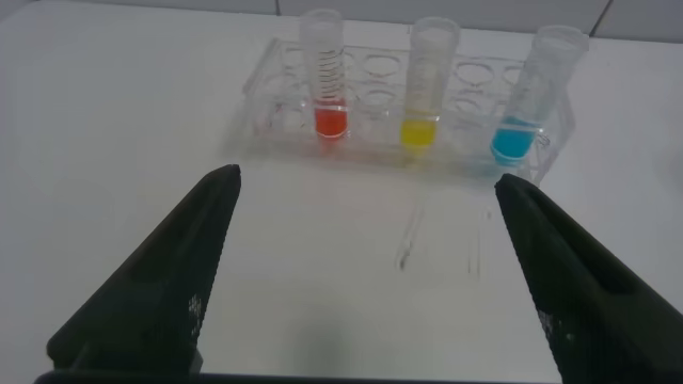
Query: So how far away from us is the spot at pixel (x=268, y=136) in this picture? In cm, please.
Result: Maybe 34.4 centimetres.
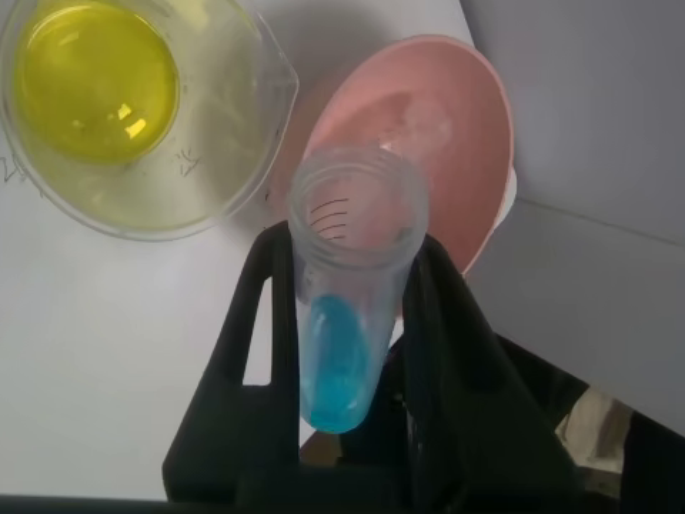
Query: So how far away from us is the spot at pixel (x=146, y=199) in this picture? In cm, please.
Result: Maybe 23.4 centimetres.
